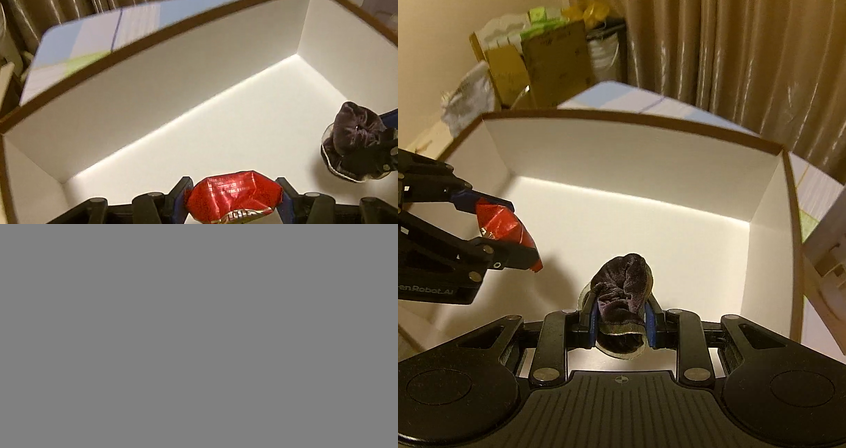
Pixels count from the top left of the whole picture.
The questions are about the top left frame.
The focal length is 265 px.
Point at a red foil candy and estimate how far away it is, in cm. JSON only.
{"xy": [233, 205], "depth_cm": 12.8}
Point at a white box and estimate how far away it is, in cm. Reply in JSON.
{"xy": [204, 52], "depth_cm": 24.2}
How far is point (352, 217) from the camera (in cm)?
9.2
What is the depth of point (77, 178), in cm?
23.9
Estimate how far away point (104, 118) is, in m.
0.217
